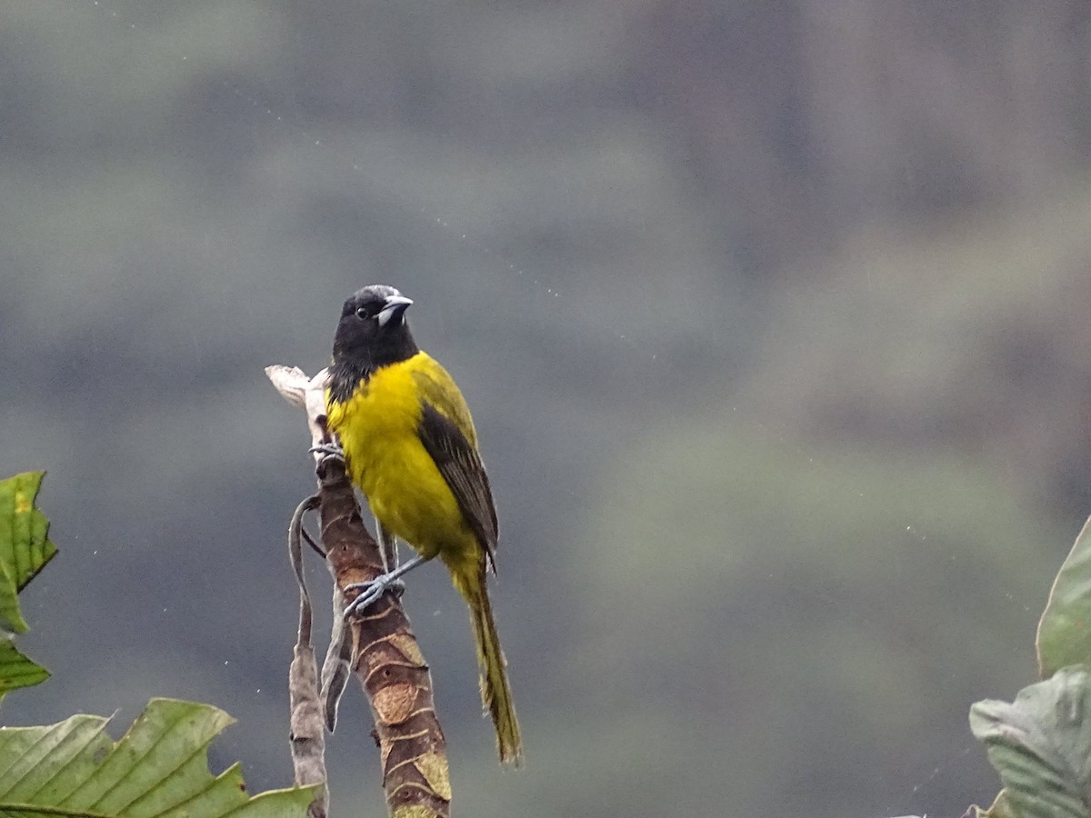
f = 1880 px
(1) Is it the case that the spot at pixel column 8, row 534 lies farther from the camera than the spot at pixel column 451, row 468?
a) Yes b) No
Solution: b
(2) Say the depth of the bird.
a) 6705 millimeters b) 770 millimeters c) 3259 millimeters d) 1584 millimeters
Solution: b
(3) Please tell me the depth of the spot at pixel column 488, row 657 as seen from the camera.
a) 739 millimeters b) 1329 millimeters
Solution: a
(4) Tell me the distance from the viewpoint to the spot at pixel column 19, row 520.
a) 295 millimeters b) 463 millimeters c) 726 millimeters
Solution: b
